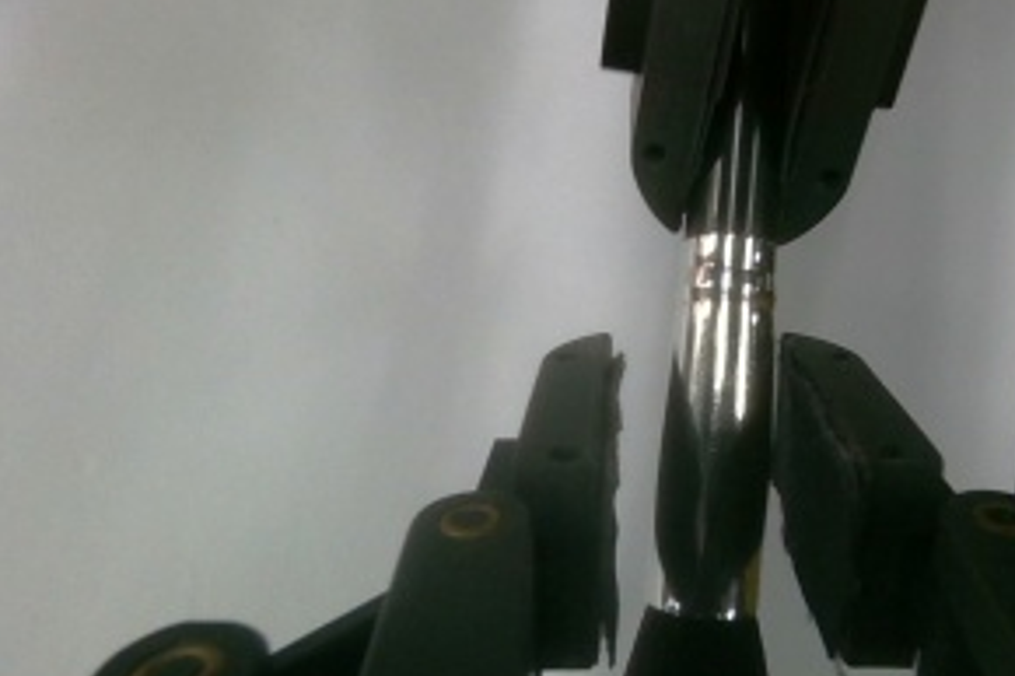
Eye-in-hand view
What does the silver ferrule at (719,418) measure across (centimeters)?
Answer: 1.1 cm
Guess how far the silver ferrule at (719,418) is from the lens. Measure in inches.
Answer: 3.4 in
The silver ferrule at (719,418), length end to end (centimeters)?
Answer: 6.3 cm
